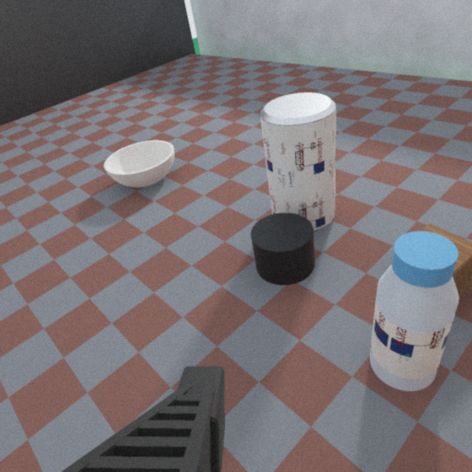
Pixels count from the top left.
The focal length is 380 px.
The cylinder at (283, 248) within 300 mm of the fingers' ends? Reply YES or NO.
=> YES.
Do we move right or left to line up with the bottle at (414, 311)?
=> Going by the photo, right.
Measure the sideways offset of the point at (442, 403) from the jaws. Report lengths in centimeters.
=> That's 8.7 cm to the right.
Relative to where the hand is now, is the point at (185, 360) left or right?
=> Pretty sure it's left.
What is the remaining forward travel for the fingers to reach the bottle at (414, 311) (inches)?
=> Close to 4.3 in.
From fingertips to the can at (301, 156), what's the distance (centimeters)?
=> 25.8 cm.
